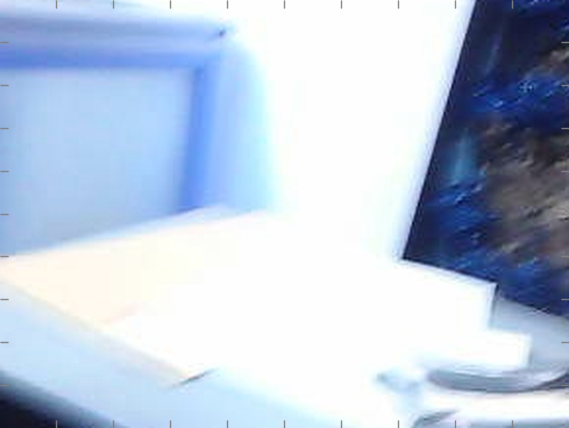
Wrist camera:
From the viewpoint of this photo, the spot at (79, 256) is forty-eight centimetres away.
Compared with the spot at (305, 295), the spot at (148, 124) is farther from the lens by forty-two centimetres.
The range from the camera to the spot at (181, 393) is thirty-five centimetres.
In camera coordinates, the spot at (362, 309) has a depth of forty-seven centimetres.
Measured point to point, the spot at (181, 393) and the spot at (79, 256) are fifteen centimetres apart.
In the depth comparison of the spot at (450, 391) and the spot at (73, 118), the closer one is the spot at (450, 391).
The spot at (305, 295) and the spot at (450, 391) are twelve centimetres apart.
